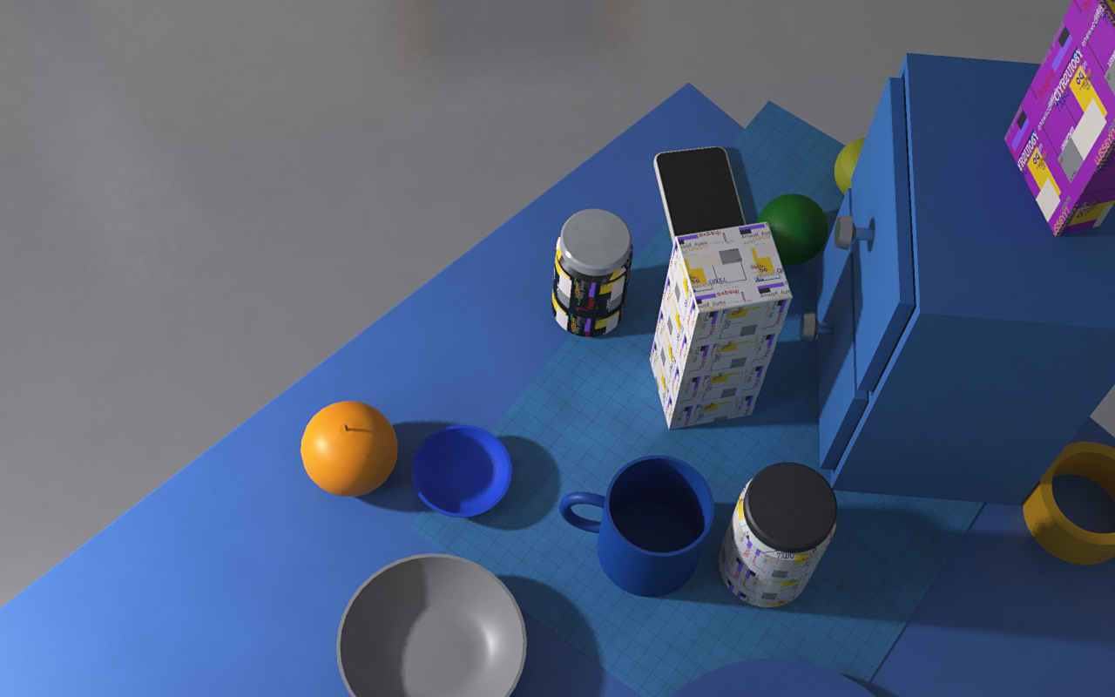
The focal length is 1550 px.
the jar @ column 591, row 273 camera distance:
1.3 m
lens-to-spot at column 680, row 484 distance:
1.3 m
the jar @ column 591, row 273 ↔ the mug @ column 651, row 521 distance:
0.2 m
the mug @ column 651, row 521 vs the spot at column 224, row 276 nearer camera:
The mug @ column 651, row 521
